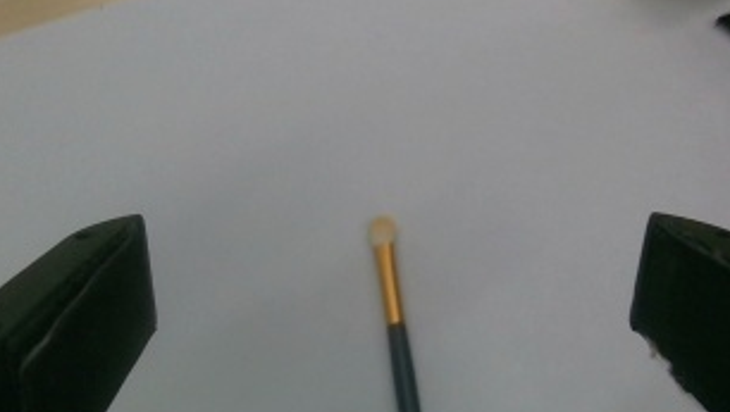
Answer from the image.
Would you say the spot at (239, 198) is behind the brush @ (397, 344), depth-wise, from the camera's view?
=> Yep.
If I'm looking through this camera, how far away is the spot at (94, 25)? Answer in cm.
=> 30.6 centimetres.
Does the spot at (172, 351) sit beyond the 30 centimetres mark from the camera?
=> Nope.
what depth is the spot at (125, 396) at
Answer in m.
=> 0.186 metres.
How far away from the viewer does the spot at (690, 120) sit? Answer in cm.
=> 27.7 centimetres.
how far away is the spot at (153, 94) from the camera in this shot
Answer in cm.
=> 27.4 centimetres.
